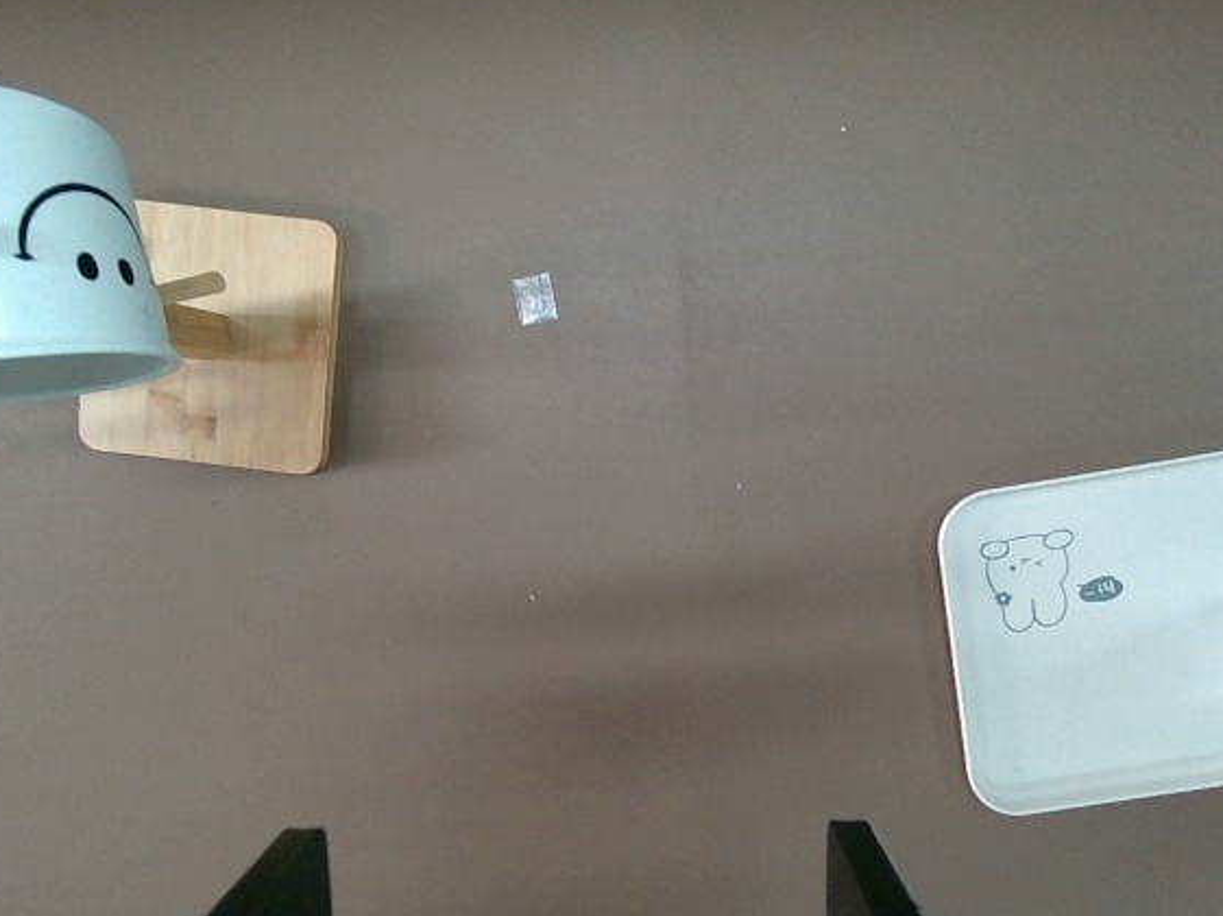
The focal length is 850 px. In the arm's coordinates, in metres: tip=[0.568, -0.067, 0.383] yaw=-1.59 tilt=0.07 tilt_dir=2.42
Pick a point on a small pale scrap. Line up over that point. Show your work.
Small pale scrap: pixel (535, 297)
Going straight down, the gripper lands at: (649, 535)
Error right in the picture ≈ -0.070 m
Error up in the picture ≈ 0.151 m
Picture right, in the arm's axes = (cos(yaw), sin(yaw)) = (cos(-1.59), sin(-1.59)) = (-0.019, -1.000)
Picture up, in the arm's axes = (-sin(yaw), cos(yaw)) = (1.000, -0.019)
Move = error right × picture right + error up × picture up = -0.070 × (-0.019, -1.000) + 0.151 × (1.000, -0.019) = (0.152, 0.067) m
New position = tip + move = (0.568, -0.067) + (0.152, 0.067) = (0.720, 0.000) m
Length of the move = √(0.152² + 0.067²) = 0.166 m
Lined up already (within 0.02 m)? 0.166 ≥ 0.02, so no
